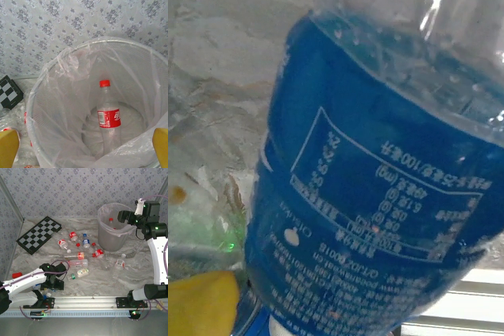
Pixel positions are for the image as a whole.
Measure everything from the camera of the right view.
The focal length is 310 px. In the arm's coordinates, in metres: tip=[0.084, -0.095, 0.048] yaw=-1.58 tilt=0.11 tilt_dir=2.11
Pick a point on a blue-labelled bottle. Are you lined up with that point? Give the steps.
Blue-labelled bottle: at (400, 217)
Going straight down, the gripper lands at: (392, 205)
Gap right in the picture ≈ 0.006 m
Gap up in the picture ≈ 0.043 m, ignoring height (the point only appears below the landing spot because of the viewpoint)
Picture right, in the arm's axes = (cos(yaw), sin(yaw)) = (cos(-1.58), sin(-1.58)) = (-0.009, -1.000)
Picture up, in the arm's axes = (-sin(yaw), cos(yaw)) = (1.000, -0.009)
Move = gap right × picture right + gap up × picture up = 0.006 × (-0.009, -1.000) + 0.043 × (1.000, -0.009) = (0.043, -0.006) m
Target = tip + move = (0.084, -0.095) + (0.043, -0.006) = (0.127, -0.101) m
Distance to move = √(0.043² + (-0.006)²) = 0.043 m
Lined up (within 0.02 m)? 0.043 ≥ 0.02, so no
